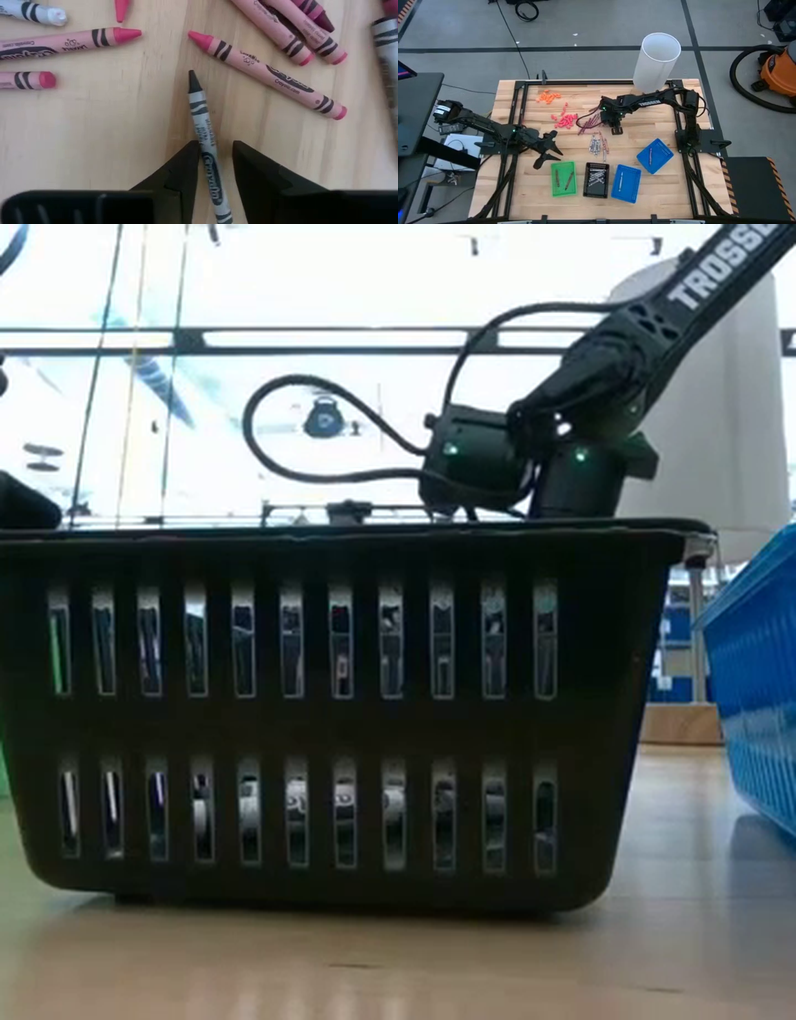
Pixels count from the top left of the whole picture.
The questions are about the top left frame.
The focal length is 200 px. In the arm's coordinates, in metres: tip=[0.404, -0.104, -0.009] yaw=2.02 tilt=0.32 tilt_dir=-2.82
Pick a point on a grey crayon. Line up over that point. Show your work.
Grey crayon: pixel (205, 146)
Spot straight below the gripper: (218, 147)
Error right in the picture ≈ -0.009 m
Error up in the picture ≈ 0.003 m
Picture right, in the arm's axes = (cos(yaw), sin(yaw)) = (cos(2.02), sin(2.02)) = (-0.434, 0.901)
Picture up, in the arm's axes = (-sin(yaw), cos(yaw)) = (-0.901, -0.434)
Move = error right · picture right + error up · picture up = -0.009 · (-0.434, 0.901) + 0.003 · (-0.901, -0.434) = (0.001, -0.009) m
Target = tip + move = (0.404, -0.104) + (0.001, -0.009) = (0.405, -0.113) m
Distance to move = √(0.001² + (-0.009)²) = 0.009 m
Lined up to begin with (within 0.02 m)? 0.009 < 0.02, so yes
